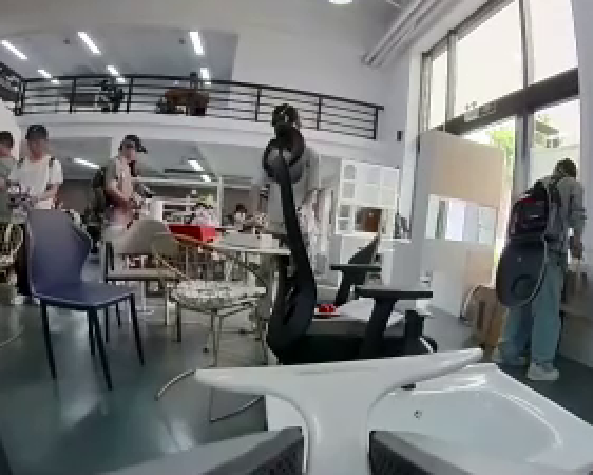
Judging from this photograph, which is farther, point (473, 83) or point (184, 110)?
point (184, 110)

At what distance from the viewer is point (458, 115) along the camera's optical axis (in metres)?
4.602

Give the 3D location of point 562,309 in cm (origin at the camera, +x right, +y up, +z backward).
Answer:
(210.0, -51.8, -197.4)

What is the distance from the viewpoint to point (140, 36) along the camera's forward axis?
6383 millimetres

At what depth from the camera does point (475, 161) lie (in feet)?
10.129

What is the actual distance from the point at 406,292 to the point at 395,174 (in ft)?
15.164

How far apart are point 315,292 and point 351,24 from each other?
7.458 meters

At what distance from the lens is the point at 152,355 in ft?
5.759

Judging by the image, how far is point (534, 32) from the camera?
302.3cm

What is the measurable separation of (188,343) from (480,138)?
4492 mm

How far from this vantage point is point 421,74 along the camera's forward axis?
19.033 ft

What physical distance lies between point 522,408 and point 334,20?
7853 millimetres

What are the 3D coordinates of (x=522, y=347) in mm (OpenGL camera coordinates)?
(1583, -743, -1817)

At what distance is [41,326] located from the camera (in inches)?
77.92

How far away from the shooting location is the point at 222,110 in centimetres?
643.0

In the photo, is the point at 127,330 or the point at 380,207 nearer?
the point at 127,330

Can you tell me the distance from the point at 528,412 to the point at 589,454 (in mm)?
162

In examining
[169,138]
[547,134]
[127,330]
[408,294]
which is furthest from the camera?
[169,138]

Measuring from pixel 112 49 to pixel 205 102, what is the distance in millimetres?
2963

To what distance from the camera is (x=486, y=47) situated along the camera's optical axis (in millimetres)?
3969

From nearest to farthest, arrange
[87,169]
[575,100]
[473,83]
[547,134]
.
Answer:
[575,100] < [547,134] < [473,83] < [87,169]

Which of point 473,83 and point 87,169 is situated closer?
point 473,83

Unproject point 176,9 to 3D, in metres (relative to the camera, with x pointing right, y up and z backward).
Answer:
(-2.580, 4.826, -5.981)
